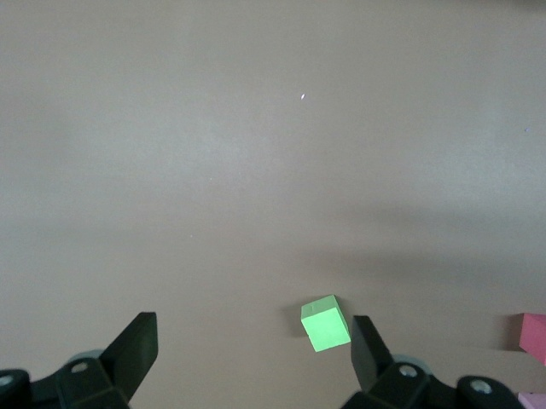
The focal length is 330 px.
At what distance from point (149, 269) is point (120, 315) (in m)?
0.11

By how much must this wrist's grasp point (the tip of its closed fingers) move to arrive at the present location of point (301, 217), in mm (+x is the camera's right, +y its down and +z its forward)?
(55, -46, 402)

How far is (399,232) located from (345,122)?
0.21m

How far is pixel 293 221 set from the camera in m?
0.57

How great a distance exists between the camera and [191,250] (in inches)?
23.14

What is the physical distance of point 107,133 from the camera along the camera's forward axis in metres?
0.58

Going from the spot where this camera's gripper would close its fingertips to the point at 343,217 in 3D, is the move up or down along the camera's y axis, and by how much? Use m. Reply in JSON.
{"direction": "up", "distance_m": 0.046}

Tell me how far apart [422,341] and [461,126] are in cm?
36.8

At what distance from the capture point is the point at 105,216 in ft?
1.95

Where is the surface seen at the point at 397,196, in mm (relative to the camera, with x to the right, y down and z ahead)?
(204, -20, 550)

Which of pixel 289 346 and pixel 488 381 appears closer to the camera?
pixel 488 381

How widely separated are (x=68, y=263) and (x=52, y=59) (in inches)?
14.44

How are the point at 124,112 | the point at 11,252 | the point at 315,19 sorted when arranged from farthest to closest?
1. the point at 11,252
2. the point at 124,112
3. the point at 315,19

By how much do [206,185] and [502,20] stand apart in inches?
21.31

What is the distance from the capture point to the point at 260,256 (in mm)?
579

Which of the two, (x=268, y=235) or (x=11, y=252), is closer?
(x=268, y=235)

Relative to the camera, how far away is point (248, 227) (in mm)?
576

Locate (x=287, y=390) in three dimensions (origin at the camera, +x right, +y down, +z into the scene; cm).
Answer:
(2.1, 33.2, 59.8)

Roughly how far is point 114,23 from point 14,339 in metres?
0.62

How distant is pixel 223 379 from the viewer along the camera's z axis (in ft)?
1.99

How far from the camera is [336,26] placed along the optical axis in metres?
0.53

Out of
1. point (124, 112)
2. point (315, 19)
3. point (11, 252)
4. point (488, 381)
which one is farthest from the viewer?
point (11, 252)

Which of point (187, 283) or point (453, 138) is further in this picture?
point (187, 283)

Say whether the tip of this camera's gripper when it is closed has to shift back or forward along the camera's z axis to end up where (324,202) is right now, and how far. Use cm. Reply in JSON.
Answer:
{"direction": "forward", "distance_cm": 39.7}

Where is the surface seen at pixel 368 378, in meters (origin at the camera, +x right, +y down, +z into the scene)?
(0.035, 0.064, 0.123)

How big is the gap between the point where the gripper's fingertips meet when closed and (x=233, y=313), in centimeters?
45.1

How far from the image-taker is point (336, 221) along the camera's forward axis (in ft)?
1.84
